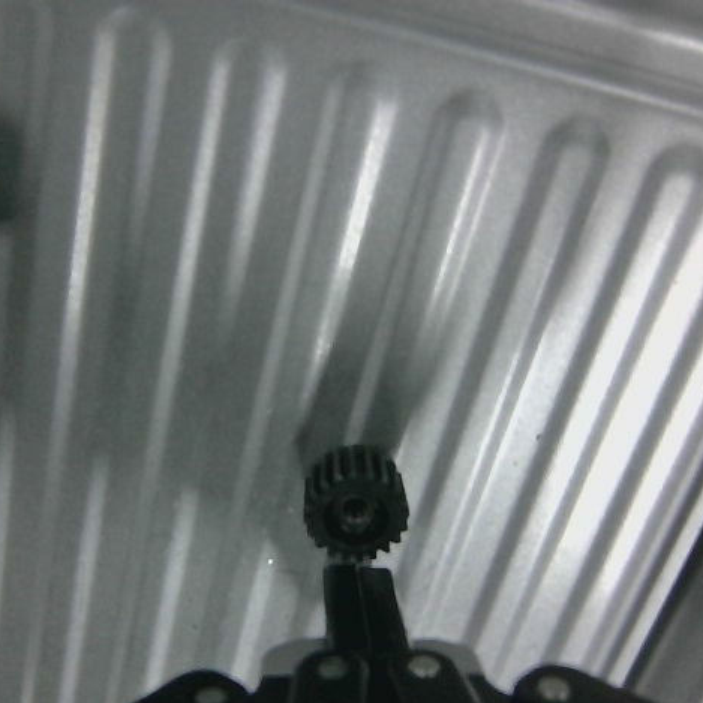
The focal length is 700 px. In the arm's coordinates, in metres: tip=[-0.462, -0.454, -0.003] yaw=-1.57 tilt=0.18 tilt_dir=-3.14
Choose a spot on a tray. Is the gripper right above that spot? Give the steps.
Tray: pixel (544, 299)
Spot straight below the gripper: (356, 602)
Offset right in the image ≈ 0.037 m
Offset up in the image ≈ 0.072 m
Image right, in the arm's axes = (cos(yaw), sin(yaw)) = (cos(-1.57), sin(-1.57)) = (0.001, -1.000)
Image up, in the arm's axes = (-sin(yaw), cos(yaw)) = (1.000, 0.001)
Move = offset right × image right + offset up × image up = 0.037 × (0.001, -1.000) + 0.072 × (1.000, 0.001) = (0.072, -0.037) m
Target = tip + move = (-0.462, -0.454) + (0.072, -0.037) = (-0.390, -0.491) m
Distance to move = √(0.072² + (-0.037)²) = 0.081 m
Lined up (within 0.02 m)? 0.081 ≥ 0.02, so no
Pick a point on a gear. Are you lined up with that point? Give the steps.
Gear: pixel (352, 508)
Spot straight below the gripper: (356, 602)
Offset right in the image ≈ -0.001 m
Offset up in the image ≈ 0.028 m
Image right, in the arm's axes = (cos(yaw), sin(yaw)) = (cos(-1.57), sin(-1.57)) = (0.001, -1.000)
Image up, in the arm's axes = (-sin(yaw), cos(yaw)) = (1.000, 0.001)
Move = offset right × image right + offset up × image up = -0.001 × (0.001, -1.000) + 0.028 × (1.000, 0.001) = (0.028, 0.001) m
Target = tip + move = (-0.462, -0.454) + (0.028, 0.001) = (-0.434, -0.453) m
Distance to move = √(0.028² + 0.001²) = 0.028 m
Lined up (within 0.02 m)? 0.028 ≥ 0.02, so no
